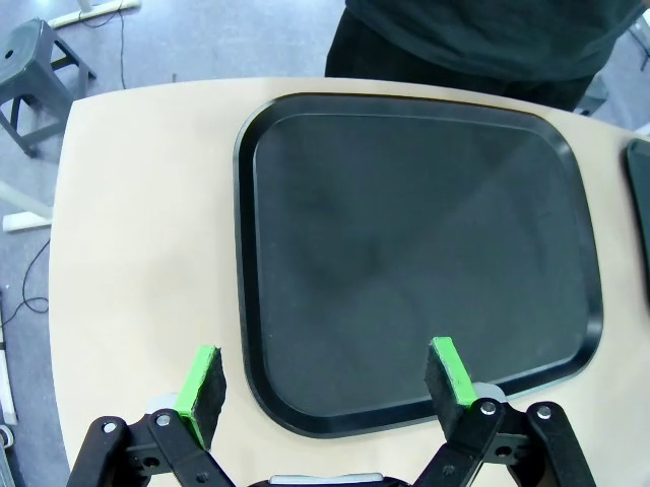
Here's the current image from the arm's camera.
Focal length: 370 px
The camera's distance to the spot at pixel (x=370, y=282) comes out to 0.274 metres.
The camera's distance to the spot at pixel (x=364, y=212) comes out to 0.284 metres.
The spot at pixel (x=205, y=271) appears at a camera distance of 0.260 metres.
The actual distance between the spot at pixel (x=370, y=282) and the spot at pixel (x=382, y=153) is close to 0.107 metres.
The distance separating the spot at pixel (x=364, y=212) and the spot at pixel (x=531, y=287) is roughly 0.170 metres.
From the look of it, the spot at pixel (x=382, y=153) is 0.296 metres from the camera.
